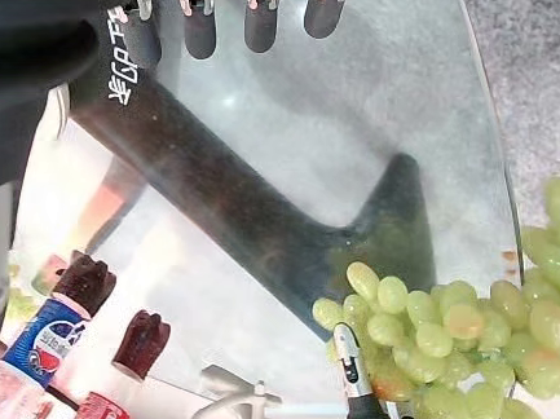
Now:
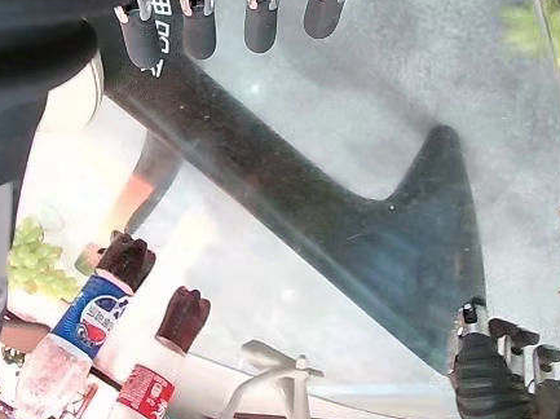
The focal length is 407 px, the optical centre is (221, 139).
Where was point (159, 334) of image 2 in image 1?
[116, 360]
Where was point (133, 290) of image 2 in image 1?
[91, 314]
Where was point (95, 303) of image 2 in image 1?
[49, 328]
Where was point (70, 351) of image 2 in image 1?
[21, 378]
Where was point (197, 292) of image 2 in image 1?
[157, 316]
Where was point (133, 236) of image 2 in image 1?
[94, 256]
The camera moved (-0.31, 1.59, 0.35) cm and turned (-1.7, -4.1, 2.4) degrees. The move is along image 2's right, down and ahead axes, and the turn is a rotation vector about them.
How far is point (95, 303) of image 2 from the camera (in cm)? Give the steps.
Same point in image 1: (49, 328)
Lens distortion: small
With the camera's turn undone = (49, 328) rotated by (1.7, 4.1, -2.4) degrees = (92, 315)
Shift in y = 315 - 303 = 12 px
Pixels from centre = 315 - 139 = 176 px
Depth = (focal length · move down - pixels from centre · move ahead) / shift = (407 · 1.59 - 176 · 0.35) / 12 = (647.13 - 61.6) / 12 = 585.53 / 12 = 48.8 cm
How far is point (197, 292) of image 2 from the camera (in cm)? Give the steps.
Same point in image 1: (157, 316)
Lens distortion: small
With the camera's turn undone = (157, 316) rotated by (1.7, 4.1, -2.4) degrees = (194, 302)
Shift in y = 302 - 292 = 10 px
Pixels from centre = 302 - 139 = 163 px
Depth = (focal length · move down - pixels from centre · move ahead) / shift = (407 · 1.59 - 163 · 0.35) / 10 = (647.13 - 57.05) / 10 = 590.08 / 10 = 59.0 cm
